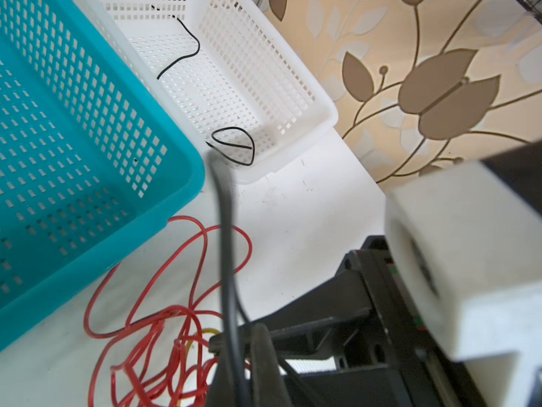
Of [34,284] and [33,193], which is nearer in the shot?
[34,284]

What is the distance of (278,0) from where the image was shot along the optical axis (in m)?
0.616

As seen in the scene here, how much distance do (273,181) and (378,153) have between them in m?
0.343

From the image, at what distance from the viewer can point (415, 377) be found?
99mm

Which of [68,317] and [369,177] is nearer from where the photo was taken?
[68,317]

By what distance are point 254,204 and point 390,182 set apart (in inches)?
16.23

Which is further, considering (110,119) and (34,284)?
(110,119)

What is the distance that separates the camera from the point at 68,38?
0.702ft

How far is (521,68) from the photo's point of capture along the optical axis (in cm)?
43.7

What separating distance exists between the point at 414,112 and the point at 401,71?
0.082 metres

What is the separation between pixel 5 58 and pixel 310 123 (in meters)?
0.394

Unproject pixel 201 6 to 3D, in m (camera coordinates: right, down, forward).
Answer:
(-0.123, -0.325, 0.419)

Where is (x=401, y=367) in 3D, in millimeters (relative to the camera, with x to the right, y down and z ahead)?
(49, 58, 100)

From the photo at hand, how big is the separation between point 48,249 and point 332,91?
2.047ft

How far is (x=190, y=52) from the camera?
16.38 inches

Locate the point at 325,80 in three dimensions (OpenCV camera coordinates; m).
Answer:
(0.133, -0.286, 0.626)

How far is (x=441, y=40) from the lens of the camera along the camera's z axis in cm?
47.6

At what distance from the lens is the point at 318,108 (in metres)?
0.395

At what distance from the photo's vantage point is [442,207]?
59 mm

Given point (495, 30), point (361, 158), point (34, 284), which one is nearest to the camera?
point (34, 284)

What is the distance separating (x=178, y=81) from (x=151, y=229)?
0.291 m

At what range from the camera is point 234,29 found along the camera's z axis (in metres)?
0.413

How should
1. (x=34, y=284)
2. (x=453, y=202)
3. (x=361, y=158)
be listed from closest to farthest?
(x=453, y=202), (x=34, y=284), (x=361, y=158)
